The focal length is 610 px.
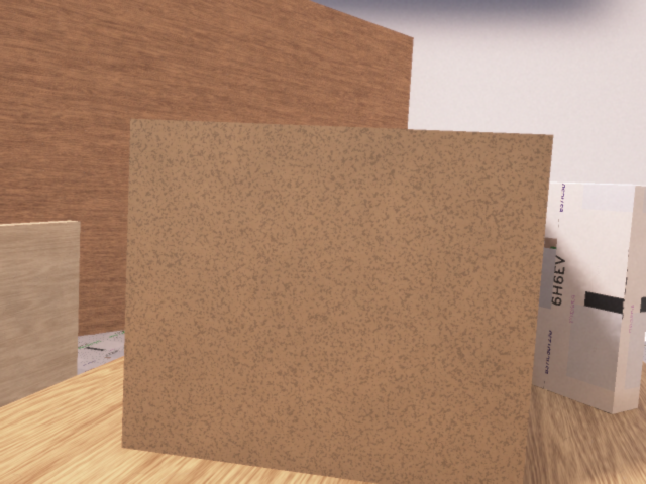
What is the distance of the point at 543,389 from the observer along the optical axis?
0.59 meters

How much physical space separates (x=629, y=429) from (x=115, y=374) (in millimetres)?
448

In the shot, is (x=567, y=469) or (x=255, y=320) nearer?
(x=255, y=320)

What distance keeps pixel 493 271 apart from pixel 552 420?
21.8 cm

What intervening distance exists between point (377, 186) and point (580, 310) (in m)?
0.29

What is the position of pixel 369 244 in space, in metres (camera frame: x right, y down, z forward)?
(0.029, 0.002, 0.373)

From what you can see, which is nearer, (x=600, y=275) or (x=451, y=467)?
(x=451, y=467)

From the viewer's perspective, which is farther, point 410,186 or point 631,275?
point 631,275

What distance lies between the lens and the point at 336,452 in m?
0.39

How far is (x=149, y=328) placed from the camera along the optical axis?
0.40m

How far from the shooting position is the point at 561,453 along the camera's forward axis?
0.45 m

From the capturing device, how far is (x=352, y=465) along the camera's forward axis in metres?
0.39

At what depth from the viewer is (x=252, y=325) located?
39.1cm

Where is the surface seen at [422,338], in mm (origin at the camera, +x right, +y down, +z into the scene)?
(60, 58, 372)

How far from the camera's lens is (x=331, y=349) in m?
0.38

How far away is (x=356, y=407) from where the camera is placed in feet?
1.25

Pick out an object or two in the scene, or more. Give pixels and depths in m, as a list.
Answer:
- box (593, 294): 0.547 m

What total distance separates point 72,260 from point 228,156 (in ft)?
2.21
